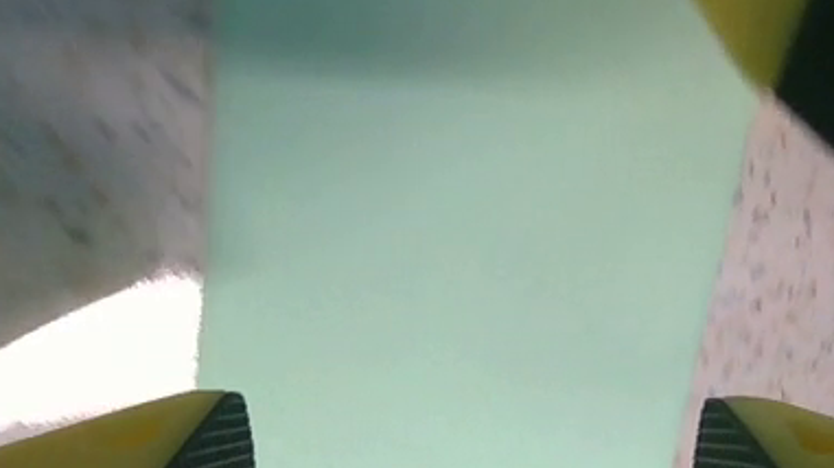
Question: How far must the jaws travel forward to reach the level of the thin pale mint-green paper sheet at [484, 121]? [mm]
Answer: Still 45 millimeters.

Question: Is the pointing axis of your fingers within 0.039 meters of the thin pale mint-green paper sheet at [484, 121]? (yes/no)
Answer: yes

